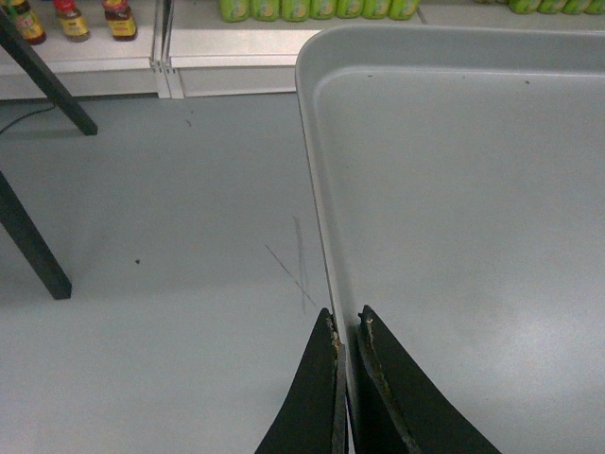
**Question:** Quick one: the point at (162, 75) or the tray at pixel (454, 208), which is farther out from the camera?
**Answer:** The point at (162, 75).

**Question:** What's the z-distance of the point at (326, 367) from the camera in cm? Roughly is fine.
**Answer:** Approx. 8 cm.

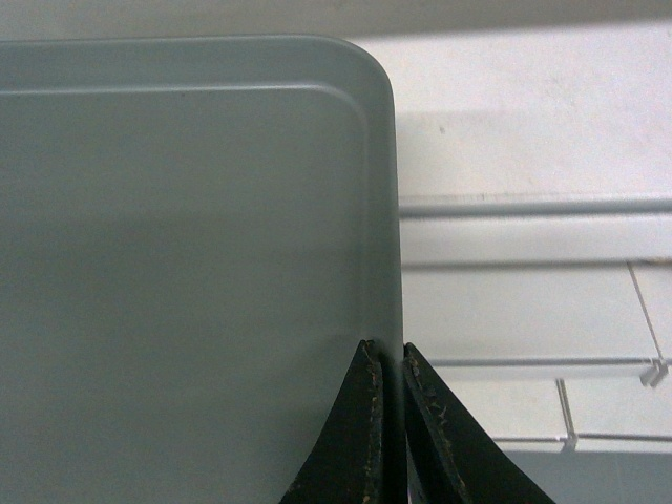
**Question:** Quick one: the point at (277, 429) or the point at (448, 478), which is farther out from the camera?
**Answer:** The point at (277, 429).

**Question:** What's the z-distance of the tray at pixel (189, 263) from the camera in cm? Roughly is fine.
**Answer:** Approx. 12 cm.

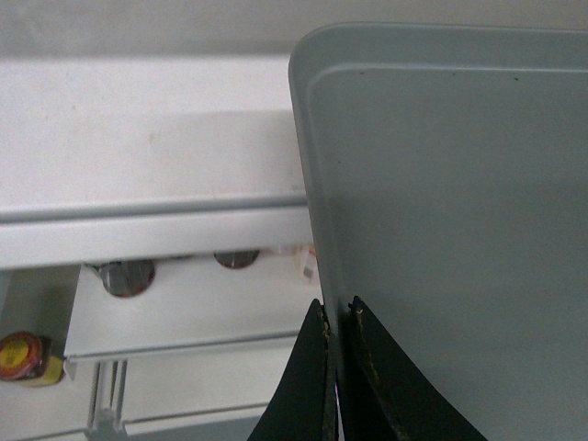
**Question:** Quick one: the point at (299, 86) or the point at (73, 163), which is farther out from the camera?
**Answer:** The point at (73, 163).

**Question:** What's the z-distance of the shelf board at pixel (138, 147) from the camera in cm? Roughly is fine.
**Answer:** Approx. 23 cm.

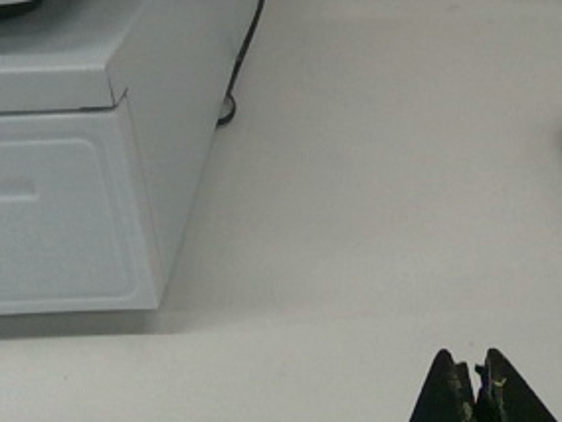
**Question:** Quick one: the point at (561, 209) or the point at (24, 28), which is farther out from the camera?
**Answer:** The point at (561, 209).

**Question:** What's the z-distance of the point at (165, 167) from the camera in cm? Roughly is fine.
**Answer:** Approx. 32 cm.

